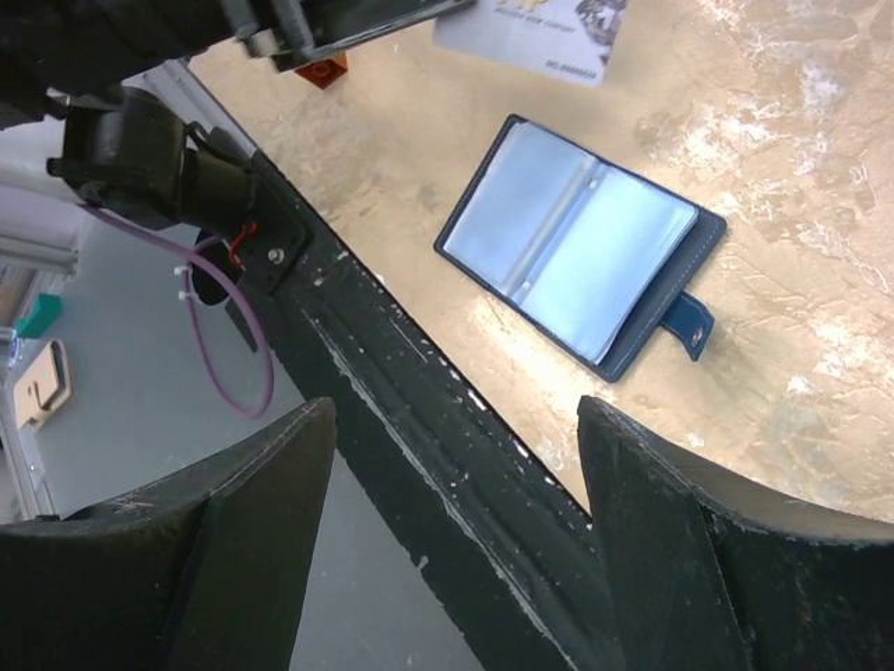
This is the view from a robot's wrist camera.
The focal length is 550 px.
**For a 4 centimetres opening, is the card holder located at x=601, y=278 narrow enough?**
No.

**Need depth of the card holder located at x=601, y=278 from the camera. I need it in centimeters.**
About 30 centimetres.

